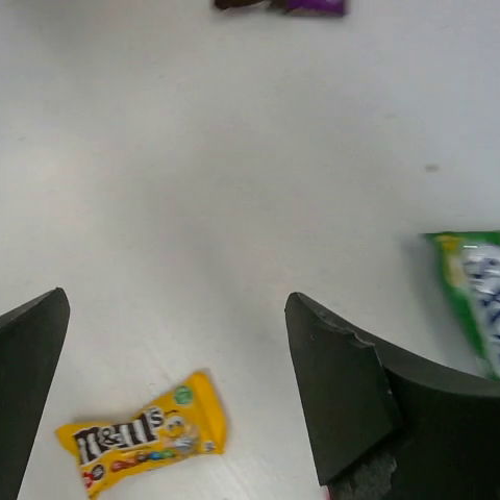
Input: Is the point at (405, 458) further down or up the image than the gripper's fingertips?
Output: down
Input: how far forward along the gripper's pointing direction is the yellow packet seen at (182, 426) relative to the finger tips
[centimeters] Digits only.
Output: 1.5
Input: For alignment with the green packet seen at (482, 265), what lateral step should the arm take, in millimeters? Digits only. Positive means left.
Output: -209
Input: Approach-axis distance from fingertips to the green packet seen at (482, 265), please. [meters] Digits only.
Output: 0.094
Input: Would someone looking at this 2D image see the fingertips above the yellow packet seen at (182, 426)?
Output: yes
